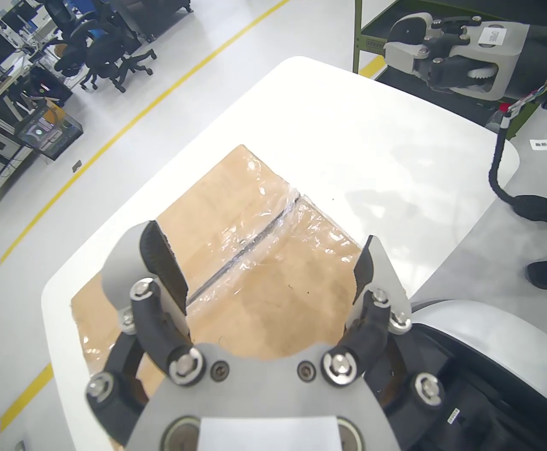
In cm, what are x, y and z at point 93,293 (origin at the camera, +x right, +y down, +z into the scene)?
(-22.0, 8.3, 24.8)

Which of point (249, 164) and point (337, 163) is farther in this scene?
point (337, 163)

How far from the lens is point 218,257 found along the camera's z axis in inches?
8.52

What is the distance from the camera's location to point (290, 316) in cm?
17.7

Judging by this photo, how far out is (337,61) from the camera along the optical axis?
144.9 centimetres

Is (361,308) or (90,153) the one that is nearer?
(361,308)

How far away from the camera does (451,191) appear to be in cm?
32.3

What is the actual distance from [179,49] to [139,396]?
123.19 inches

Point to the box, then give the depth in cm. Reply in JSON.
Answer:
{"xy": [238, 256], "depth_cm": 21.1}

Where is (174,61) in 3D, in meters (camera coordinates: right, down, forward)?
(-1.006, -1.812, 2.123)

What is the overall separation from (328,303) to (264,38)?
8.156ft

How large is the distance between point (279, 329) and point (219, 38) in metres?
2.854

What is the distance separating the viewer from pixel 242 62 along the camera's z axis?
69.30 inches

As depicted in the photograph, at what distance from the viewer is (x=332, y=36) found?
158.8 cm

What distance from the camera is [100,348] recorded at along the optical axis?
0.215 metres

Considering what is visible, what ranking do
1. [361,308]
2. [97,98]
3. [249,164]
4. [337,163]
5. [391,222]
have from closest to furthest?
1. [361,308]
2. [249,164]
3. [391,222]
4. [337,163]
5. [97,98]

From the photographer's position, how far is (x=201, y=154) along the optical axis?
1.697 feet

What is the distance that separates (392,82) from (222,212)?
49.89 inches
